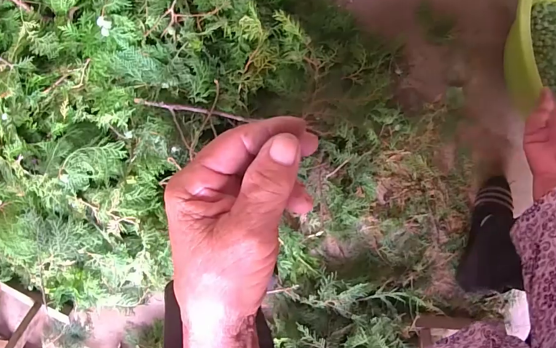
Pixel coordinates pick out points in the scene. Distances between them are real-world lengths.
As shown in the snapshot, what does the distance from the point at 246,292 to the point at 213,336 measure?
0.035 metres

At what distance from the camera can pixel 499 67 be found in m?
0.650

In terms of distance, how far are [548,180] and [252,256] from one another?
40.4 cm

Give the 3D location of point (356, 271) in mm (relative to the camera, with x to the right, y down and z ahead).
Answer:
(142, 180, 668)

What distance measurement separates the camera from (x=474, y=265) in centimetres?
59.8

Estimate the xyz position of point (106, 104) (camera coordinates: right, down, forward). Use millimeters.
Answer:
(-279, -113, 560)

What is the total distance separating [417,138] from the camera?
2.185ft

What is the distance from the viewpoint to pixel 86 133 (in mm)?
583

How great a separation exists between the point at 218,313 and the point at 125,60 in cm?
49.9

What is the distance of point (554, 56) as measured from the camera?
579mm

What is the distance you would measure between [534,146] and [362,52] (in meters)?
0.355

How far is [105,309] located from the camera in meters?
0.726

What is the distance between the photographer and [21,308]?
73.2 centimetres

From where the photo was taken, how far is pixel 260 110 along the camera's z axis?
65.3 cm

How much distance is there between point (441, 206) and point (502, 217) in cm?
12.3

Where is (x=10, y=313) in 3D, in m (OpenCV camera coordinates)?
(-0.704, 0.331, 0.741)

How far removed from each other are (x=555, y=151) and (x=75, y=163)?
695mm

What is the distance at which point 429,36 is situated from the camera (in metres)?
0.667
